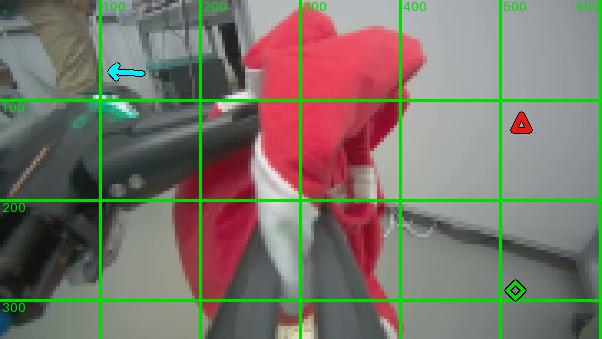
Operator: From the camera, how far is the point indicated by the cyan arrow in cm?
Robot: Looking through the camera, the point indicated by the cyan arrow is about 227.4 cm away.
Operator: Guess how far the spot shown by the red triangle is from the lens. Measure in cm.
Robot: The spot shown by the red triangle lies at roughly 46.4 cm from the camera.
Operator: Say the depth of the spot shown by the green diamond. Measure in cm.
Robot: As far as I can tell, the spot shown by the green diamond is 53.7 cm from the camera.
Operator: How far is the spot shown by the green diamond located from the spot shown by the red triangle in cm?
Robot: Measured point to point, the spot shown by the green diamond and the spot shown by the red triangle are 41.2 cm apart.
